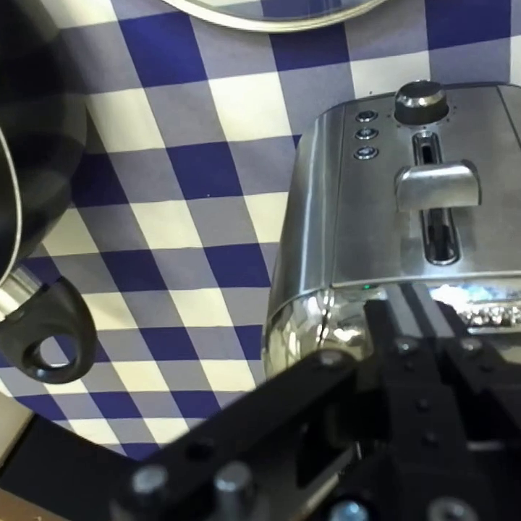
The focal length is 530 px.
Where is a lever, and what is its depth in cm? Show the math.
Location: (437, 186)
Edges: (396, 190), (478, 183)
Apparent span = √((478 - 396)² + (190 - 183)²) = 82 px
Actual span ≈ 3.0 cm
Depth = focal length × actual span / apparent span = 530 × 3.0 / 82 = 19.4 cm
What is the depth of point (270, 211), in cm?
37.5
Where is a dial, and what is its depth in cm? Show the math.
Location: (422, 107)
Edges: (395, 103), (446, 103)
Apparent span = 446 - 395 = 51 px
Actual span ≈ 2.4 cm
Depth = focal length × actual span / apparent span = 530 × 2.4 / 51 = 24.9 cm
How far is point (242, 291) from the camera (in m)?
0.422
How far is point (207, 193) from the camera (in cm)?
37.3
